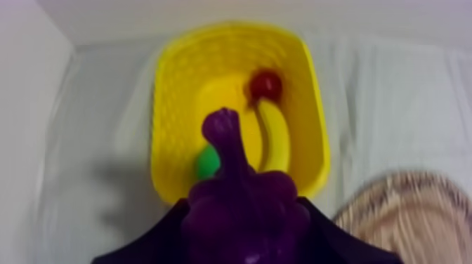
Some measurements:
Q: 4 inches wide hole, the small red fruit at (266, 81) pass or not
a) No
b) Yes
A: b)
